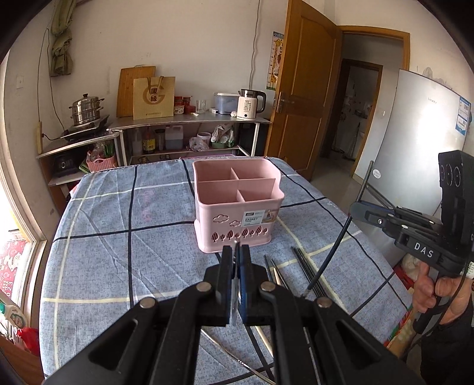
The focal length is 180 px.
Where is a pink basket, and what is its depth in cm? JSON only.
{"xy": [239, 195], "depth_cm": 31.3}
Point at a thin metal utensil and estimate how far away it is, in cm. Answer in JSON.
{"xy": [227, 352], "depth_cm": 18.6}
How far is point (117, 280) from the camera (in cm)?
24.3
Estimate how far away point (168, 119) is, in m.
1.135
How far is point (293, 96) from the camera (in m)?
1.275
